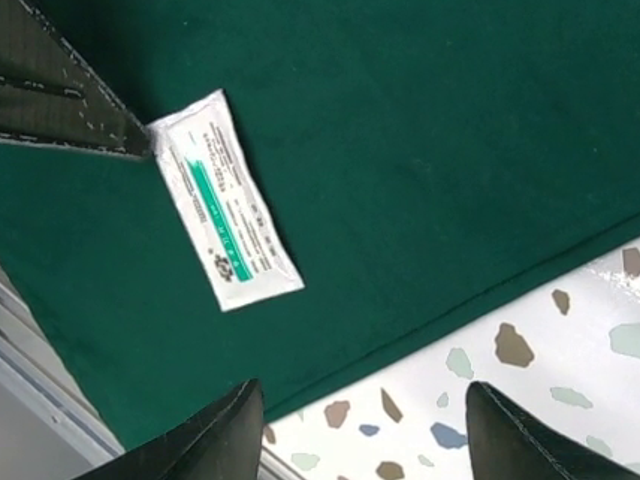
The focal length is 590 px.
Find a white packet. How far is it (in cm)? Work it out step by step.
Position in the image: (199, 154)
Opposite edges: (183, 111), (262, 299)
Apparent size = sqrt((262 - 183)^2 + (299 - 111)^2) = 204 px
Real size: about 9.4 cm
Distance = focal length * real size / apparent size = 590 * 9.4 / 204 = 27.2 cm
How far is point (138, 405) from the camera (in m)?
0.371
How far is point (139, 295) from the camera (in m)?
0.334
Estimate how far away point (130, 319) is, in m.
0.345
